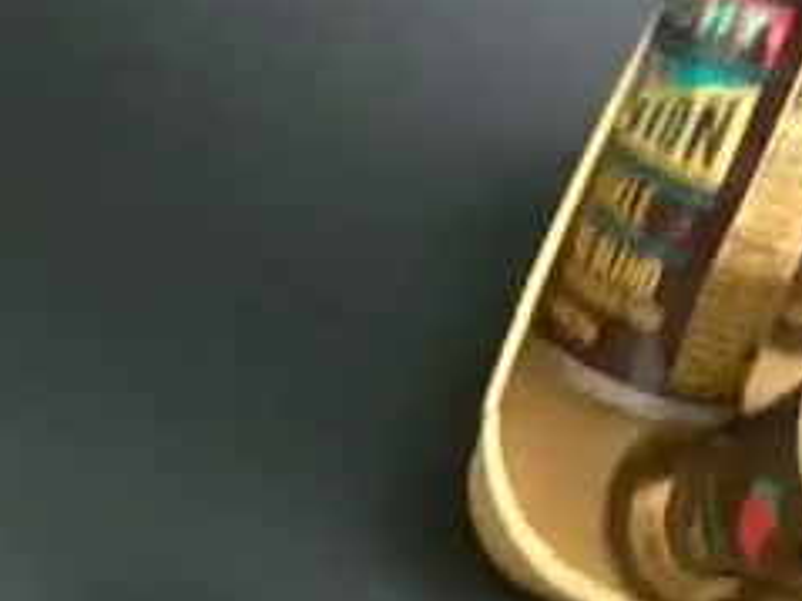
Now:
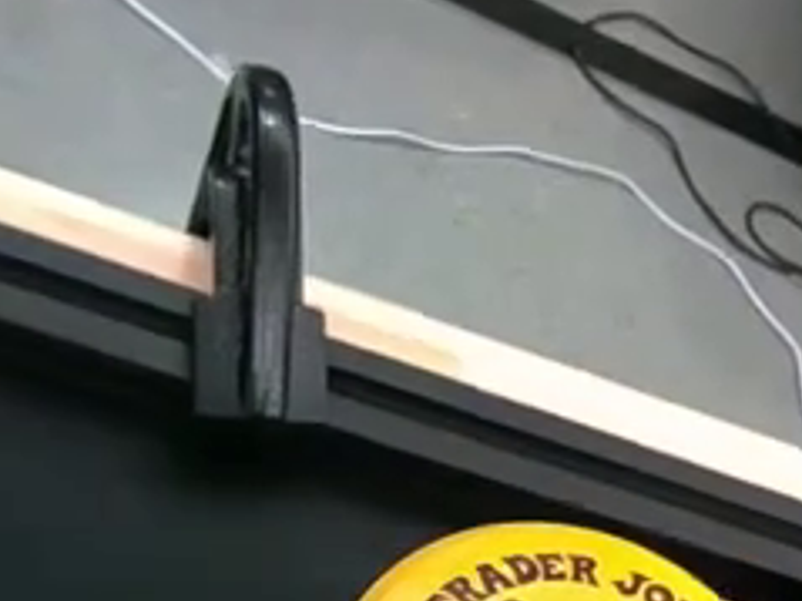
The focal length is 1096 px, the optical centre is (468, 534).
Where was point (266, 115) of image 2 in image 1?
out of view
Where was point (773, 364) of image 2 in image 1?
out of view
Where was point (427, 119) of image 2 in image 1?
out of view
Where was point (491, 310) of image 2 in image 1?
hidden
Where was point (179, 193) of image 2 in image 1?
out of view
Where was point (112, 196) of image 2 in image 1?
out of view
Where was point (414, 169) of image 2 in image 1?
out of view
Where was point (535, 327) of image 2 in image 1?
out of view
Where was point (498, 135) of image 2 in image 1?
out of view
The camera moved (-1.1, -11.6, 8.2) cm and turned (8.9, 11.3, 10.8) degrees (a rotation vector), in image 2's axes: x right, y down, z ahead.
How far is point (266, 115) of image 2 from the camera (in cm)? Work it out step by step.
In image 1: out of view, so can't triangulate
Estimated depth ≈ 21.0 cm
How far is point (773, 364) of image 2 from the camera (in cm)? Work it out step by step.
In image 1: out of view, so can't triangulate
Estimated depth ≈ 142.7 cm
